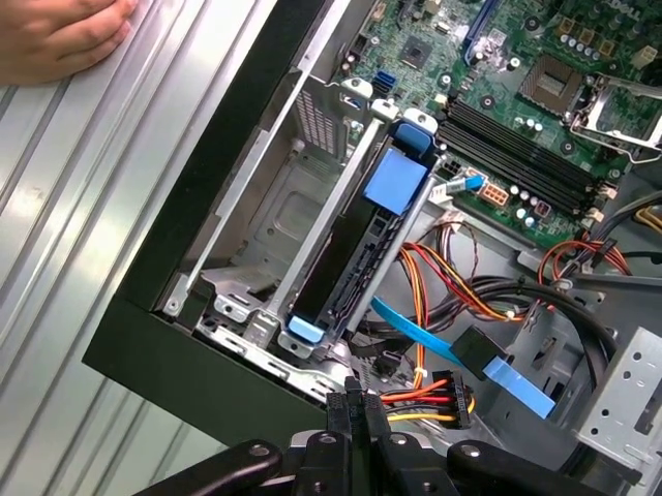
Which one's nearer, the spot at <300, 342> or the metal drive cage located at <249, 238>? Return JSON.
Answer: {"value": "spot at <300, 342>"}
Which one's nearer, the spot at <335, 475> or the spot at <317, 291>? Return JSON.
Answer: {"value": "spot at <335, 475>"}
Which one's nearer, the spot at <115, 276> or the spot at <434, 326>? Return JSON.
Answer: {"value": "spot at <434, 326>"}
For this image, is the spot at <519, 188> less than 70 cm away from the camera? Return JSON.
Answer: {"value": true}
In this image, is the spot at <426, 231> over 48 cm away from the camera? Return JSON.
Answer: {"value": false}
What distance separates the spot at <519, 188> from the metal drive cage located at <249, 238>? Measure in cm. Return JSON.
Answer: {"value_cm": 23}
